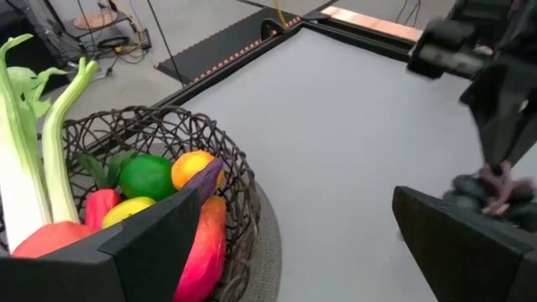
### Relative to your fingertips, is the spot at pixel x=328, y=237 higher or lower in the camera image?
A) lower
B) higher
A)

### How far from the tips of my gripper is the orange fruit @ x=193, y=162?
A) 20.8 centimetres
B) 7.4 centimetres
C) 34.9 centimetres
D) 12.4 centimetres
A)

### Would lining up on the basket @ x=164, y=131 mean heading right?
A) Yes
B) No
B)

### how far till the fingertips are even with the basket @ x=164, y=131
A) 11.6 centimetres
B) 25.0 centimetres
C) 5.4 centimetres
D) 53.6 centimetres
B)

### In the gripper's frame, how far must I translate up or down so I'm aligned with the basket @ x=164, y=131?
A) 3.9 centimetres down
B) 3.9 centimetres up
A)

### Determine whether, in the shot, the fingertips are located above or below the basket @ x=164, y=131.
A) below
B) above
A)

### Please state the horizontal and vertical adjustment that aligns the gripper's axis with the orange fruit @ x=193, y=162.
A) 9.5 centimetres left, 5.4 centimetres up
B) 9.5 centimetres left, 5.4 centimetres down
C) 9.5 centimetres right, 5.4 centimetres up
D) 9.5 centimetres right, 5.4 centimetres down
B)

